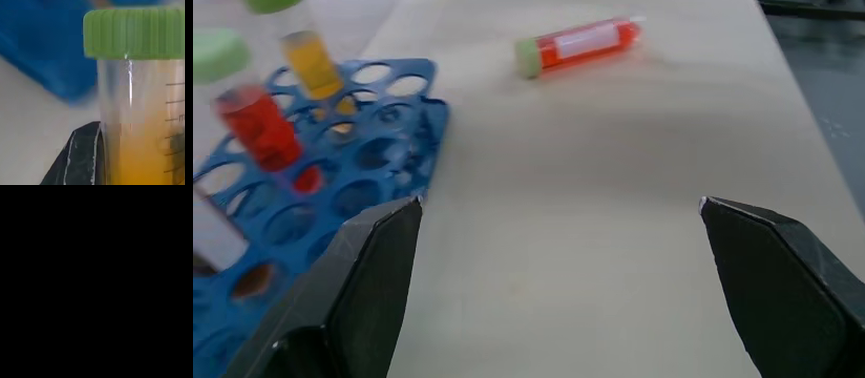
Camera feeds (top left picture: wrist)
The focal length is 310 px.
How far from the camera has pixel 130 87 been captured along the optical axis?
0.250ft

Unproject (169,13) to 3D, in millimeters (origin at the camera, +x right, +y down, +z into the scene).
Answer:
(18, -18, 70)

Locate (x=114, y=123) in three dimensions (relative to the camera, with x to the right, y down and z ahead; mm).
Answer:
(6, 8, 81)

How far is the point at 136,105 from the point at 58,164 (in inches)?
0.92

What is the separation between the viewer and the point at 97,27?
0.076 metres

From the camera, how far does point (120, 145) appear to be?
0.264ft

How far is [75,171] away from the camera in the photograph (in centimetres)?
6.7

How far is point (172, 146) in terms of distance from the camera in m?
0.079

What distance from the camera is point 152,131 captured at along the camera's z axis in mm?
77

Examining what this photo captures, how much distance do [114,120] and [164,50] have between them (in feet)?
0.073

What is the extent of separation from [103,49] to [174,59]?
0.67 inches

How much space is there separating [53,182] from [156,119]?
0.029 metres

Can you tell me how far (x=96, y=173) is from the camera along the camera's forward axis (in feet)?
0.224

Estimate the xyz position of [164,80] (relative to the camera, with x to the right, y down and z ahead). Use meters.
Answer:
(0.017, -0.003, 0.075)

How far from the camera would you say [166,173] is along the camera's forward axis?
80mm

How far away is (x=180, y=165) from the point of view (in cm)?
8.2
